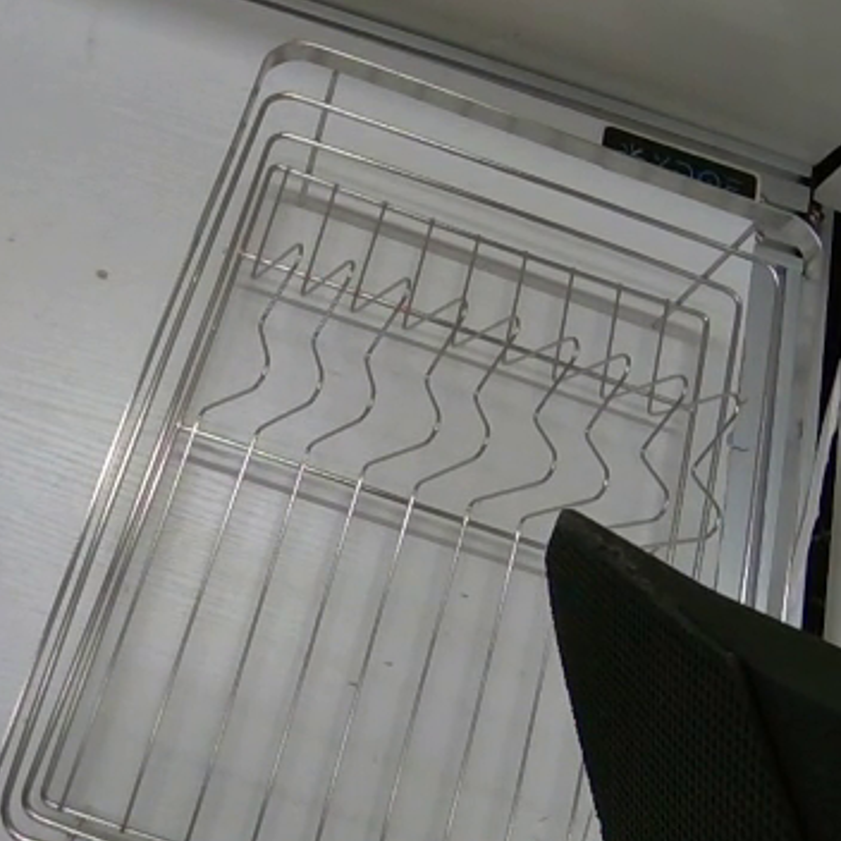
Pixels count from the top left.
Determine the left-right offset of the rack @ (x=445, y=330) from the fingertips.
8.6 cm to the right

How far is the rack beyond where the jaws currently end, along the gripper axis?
Roughly 31.1 cm

